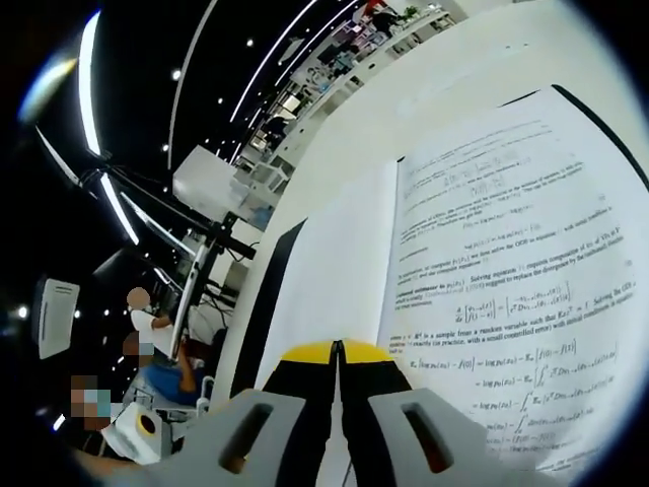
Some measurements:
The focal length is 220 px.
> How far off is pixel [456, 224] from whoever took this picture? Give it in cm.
Approximately 11 cm.
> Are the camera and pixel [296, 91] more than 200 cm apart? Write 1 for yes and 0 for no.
1
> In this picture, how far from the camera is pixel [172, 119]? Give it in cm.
Approximately 221 cm.
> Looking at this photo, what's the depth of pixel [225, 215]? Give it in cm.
Approximately 422 cm.
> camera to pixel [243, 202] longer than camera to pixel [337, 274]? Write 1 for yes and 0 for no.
1
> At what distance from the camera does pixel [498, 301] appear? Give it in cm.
Approximately 7 cm.
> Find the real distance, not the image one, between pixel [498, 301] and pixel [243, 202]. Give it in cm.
Approximately 434 cm.
